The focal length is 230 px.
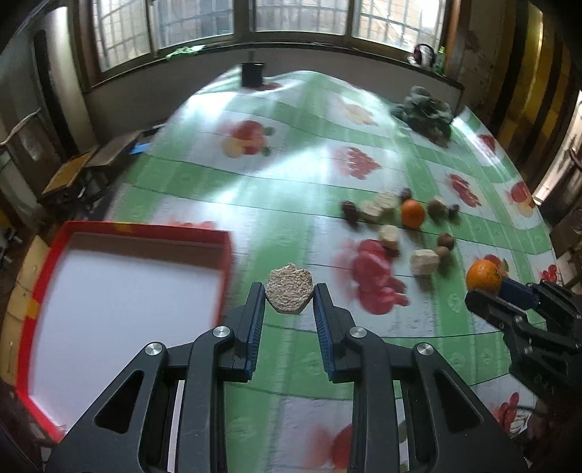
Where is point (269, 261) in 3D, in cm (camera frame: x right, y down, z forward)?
(-2.1, 2.5, 22.7)

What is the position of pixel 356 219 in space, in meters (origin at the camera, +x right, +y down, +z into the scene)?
(0.076, -0.020, 0.257)

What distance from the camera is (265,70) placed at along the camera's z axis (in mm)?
1026

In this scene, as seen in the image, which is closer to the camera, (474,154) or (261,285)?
(261,285)

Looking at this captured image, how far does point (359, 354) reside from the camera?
7.2cm

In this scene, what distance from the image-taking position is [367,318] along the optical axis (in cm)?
19.2

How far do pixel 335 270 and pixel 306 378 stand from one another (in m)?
0.109

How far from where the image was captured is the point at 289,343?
0.177 m

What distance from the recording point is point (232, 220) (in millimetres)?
258

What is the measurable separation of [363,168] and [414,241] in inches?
5.69

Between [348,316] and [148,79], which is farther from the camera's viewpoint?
[148,79]

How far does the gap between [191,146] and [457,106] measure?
1610 millimetres

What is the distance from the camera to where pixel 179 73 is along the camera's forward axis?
1002 mm

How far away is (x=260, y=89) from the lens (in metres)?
0.408

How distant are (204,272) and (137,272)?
7.8 centimetres

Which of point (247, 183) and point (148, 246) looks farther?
point (247, 183)

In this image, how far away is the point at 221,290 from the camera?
17.3 cm

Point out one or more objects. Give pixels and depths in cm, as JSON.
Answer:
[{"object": "table among pale chunks", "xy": [424, 261], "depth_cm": 20.5}, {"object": "dark cup", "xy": [251, 73], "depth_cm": 40.2}, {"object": "red-rimmed white tray", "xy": [143, 232], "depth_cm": 21.2}]
